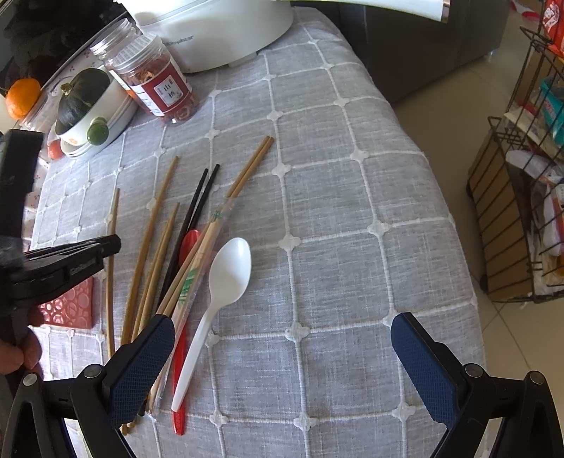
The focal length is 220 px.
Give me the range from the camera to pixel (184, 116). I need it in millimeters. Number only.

284

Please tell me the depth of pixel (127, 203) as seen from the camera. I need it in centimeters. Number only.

26.8

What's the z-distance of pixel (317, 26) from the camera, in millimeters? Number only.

303

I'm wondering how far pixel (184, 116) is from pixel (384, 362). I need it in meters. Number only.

0.336

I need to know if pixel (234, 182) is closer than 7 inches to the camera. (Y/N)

N

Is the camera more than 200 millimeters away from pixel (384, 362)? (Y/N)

N

